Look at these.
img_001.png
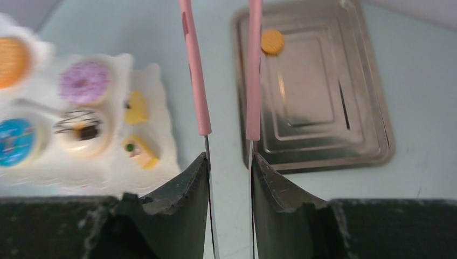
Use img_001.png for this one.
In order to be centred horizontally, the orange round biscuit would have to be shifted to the right.
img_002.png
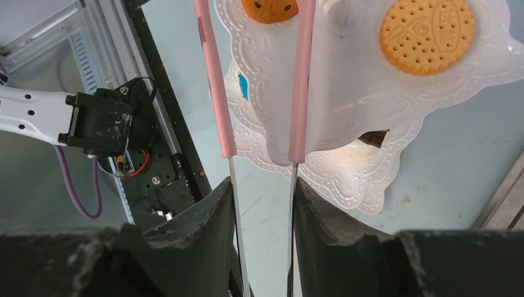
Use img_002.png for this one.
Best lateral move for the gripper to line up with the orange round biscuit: right.
